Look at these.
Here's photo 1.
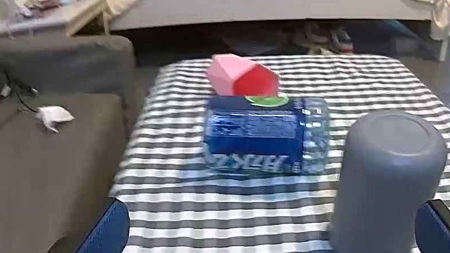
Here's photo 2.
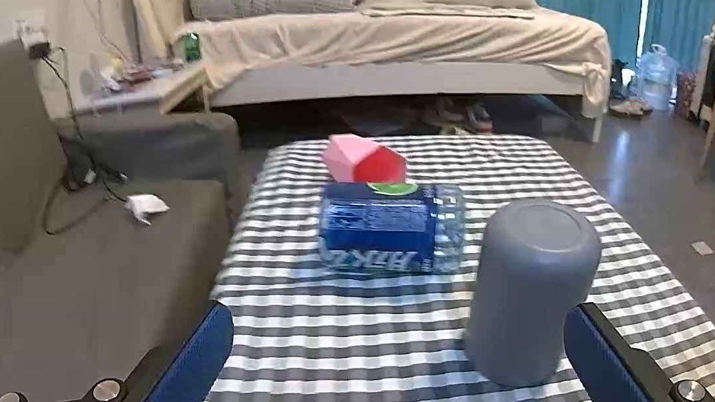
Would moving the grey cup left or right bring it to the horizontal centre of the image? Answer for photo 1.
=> left
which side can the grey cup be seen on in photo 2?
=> right
